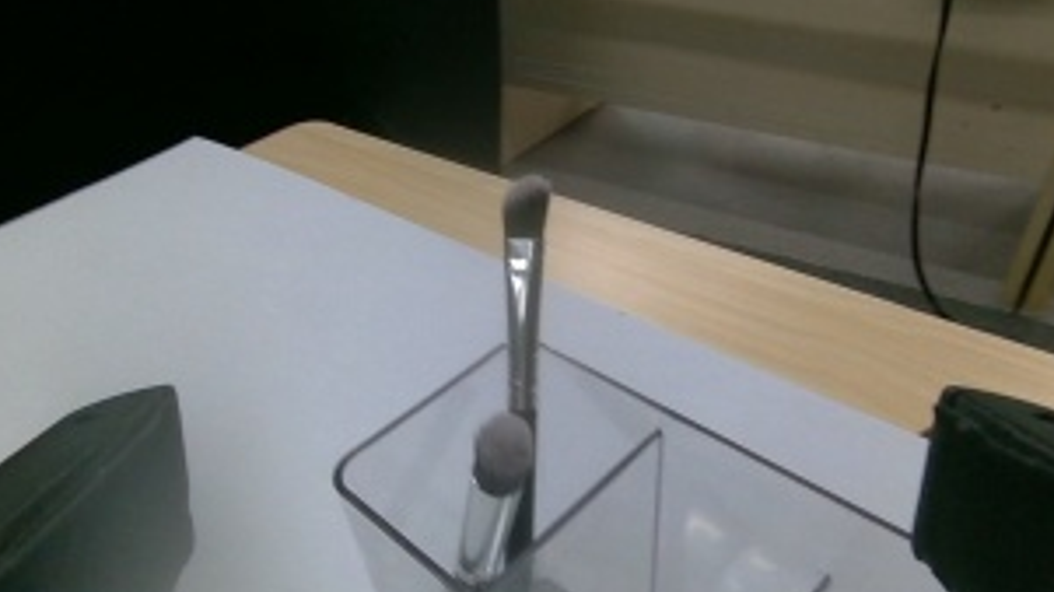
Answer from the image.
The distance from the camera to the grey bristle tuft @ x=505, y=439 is 10.0 cm.
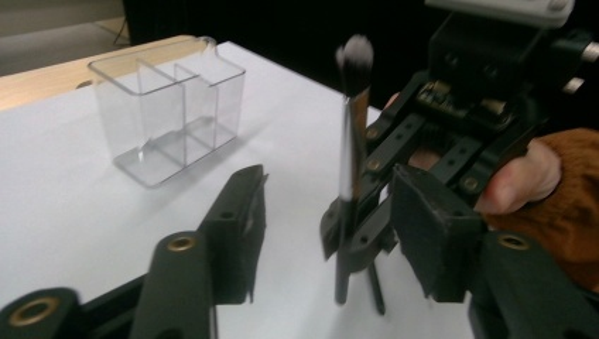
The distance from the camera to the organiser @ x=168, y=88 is 24.0 cm.
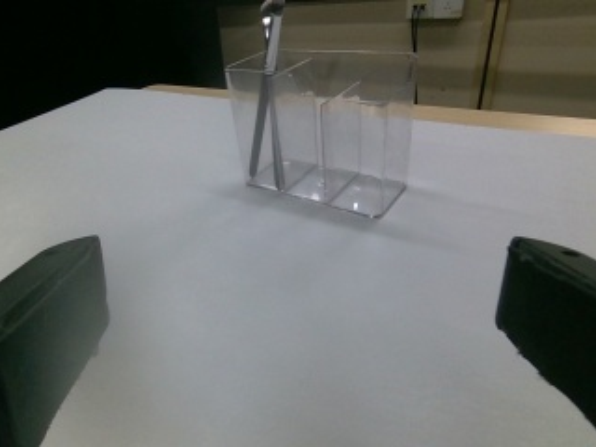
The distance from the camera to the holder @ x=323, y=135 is 27.8 cm.
